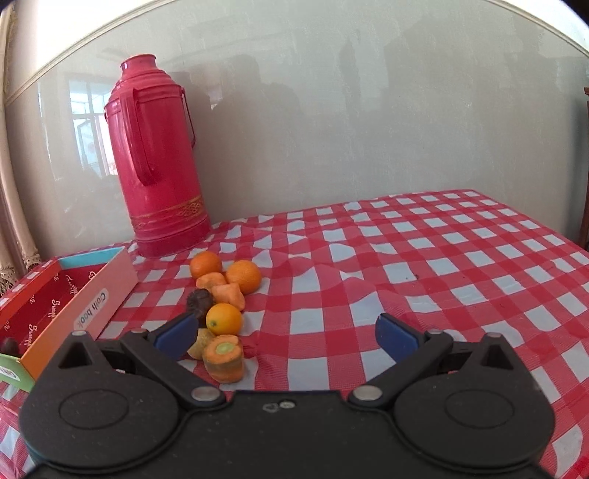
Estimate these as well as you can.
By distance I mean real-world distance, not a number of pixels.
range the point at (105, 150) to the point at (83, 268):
31 cm
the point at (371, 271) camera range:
29 cm
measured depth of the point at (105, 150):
51 cm
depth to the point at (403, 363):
7 cm
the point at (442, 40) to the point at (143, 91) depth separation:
8 cm
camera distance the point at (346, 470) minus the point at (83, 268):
-32 cm
